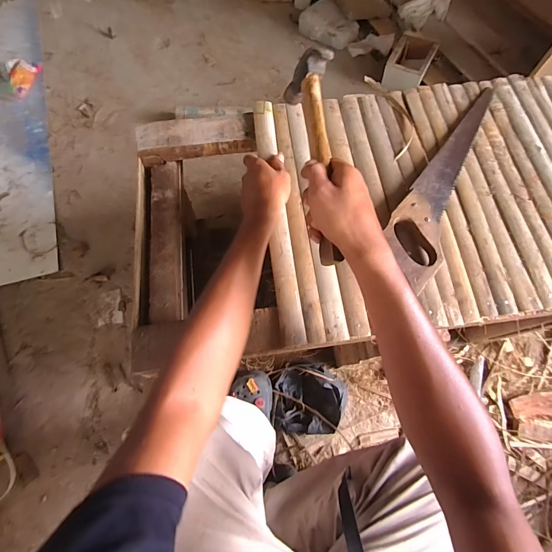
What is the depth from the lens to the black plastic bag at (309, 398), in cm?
79.2
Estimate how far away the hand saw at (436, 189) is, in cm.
49.5
